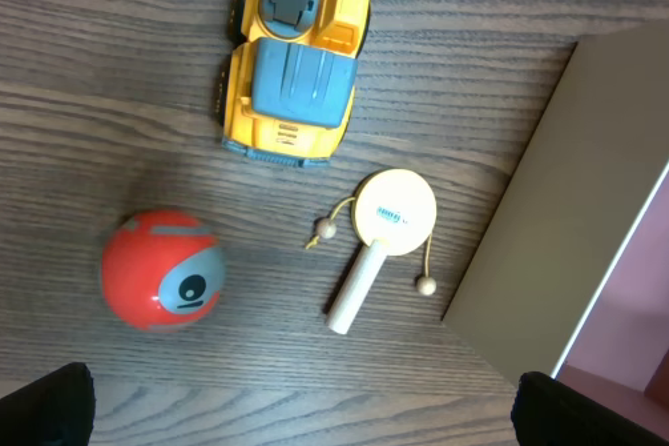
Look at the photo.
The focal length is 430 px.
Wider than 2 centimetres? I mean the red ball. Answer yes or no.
yes
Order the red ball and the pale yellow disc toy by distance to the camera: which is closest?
red ball
